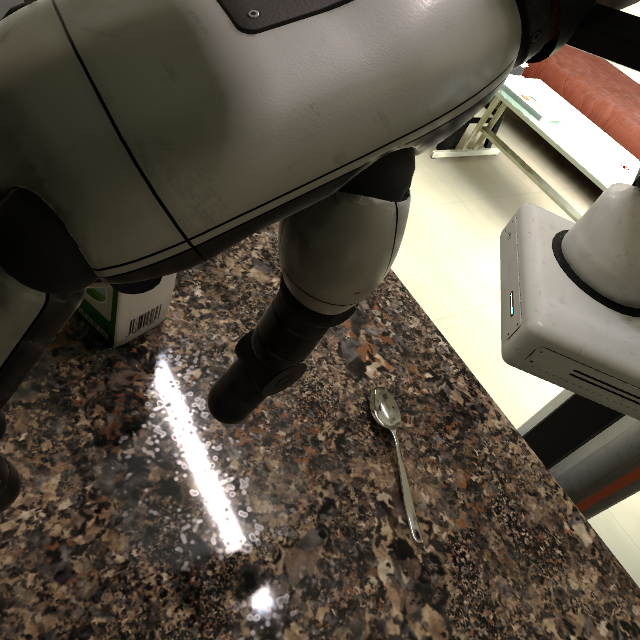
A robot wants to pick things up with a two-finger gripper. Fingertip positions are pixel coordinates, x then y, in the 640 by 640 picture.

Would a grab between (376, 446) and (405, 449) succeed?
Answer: Yes

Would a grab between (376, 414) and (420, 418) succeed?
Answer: No

